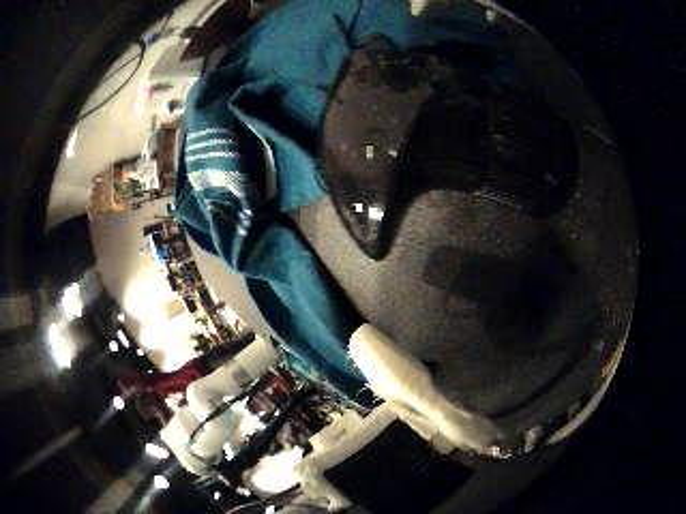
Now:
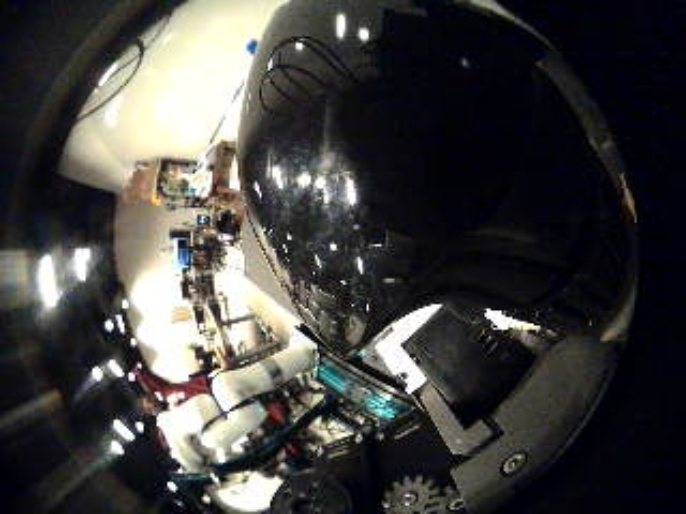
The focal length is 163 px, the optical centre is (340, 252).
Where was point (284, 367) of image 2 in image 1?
[249, 366]
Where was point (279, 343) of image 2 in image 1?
hidden
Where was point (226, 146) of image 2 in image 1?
[165, 129]
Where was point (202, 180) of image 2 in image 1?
[149, 172]
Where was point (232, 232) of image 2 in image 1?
hidden
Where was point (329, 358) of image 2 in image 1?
hidden
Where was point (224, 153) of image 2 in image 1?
[164, 136]
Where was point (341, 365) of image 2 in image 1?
hidden
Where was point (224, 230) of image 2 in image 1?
hidden
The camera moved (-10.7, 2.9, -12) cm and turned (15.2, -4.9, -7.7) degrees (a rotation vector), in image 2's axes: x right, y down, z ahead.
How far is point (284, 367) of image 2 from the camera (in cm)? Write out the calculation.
Same point in image 1: (249, 366)
Lens distortion: too large to triangulate
Depth by eye ≈ 41.2 cm
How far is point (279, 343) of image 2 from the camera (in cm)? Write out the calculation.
Same point in image 1: hidden, so can't triangulate
Depth by eye ≈ 193.5 cm
